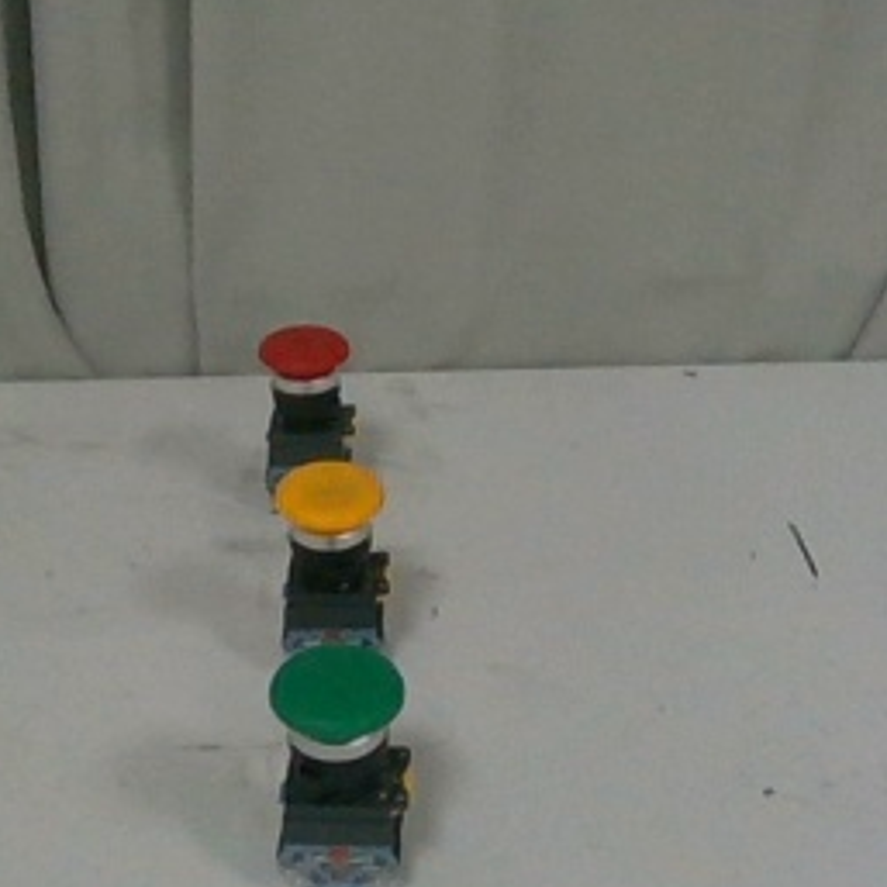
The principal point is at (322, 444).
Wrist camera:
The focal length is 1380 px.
Query: Identify the yellow button and give its position relative to the camera as x, y, z in mm, using the axes x right, y down, z forward.
Result: (1, 18, 473)
